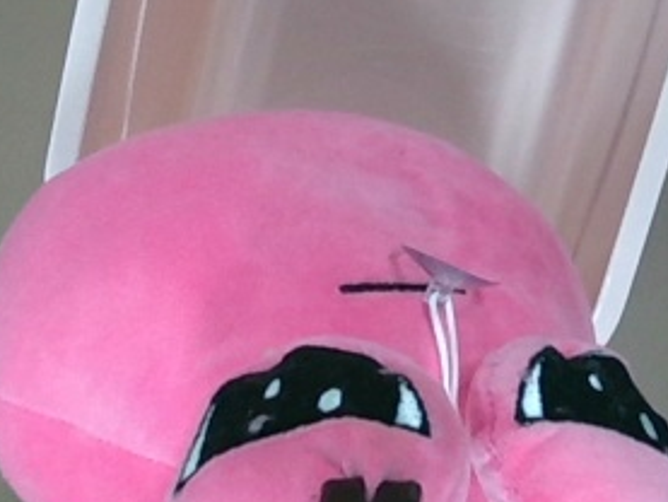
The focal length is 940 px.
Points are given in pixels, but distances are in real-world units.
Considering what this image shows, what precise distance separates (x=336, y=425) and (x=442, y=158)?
0.084 m

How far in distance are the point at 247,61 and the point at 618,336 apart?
0.254 m

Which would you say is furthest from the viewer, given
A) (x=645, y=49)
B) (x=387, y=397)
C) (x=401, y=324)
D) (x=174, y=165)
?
(x=645, y=49)

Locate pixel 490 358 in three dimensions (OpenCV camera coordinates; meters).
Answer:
(0.032, 0.022, 0.190)

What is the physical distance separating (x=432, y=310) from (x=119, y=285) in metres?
0.072

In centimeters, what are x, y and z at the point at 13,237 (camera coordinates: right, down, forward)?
(-7.8, -0.4, 23.9)

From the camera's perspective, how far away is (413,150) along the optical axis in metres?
0.226

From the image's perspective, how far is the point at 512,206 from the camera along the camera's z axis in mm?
219

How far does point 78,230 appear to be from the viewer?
8.98 inches

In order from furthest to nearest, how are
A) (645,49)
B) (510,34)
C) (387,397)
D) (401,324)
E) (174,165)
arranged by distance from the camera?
(510,34) → (645,49) → (174,165) → (401,324) → (387,397)

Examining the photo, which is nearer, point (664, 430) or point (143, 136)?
point (664, 430)

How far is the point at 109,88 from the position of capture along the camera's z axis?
380mm

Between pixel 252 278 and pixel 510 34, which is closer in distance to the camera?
pixel 252 278

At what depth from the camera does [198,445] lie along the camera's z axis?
0.563 feet

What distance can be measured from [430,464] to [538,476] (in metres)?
0.021

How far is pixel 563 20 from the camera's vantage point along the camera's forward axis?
480mm

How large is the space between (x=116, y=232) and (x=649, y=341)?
372 mm

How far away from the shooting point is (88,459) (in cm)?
21.0

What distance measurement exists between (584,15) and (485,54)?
56 millimetres

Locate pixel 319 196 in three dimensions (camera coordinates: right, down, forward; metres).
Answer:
(-0.003, -0.013, 0.220)

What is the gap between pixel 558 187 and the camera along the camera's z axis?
0.490 metres

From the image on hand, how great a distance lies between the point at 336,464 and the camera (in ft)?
0.528

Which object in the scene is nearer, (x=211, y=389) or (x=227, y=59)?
(x=211, y=389)
